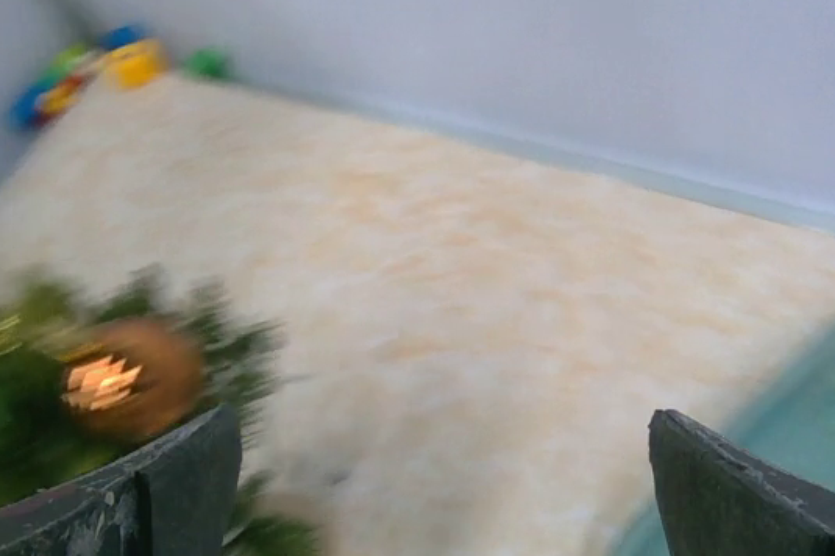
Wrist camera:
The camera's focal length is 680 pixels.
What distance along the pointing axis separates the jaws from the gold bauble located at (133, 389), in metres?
0.059 metres

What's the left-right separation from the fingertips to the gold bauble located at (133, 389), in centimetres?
11.5 centimetres left

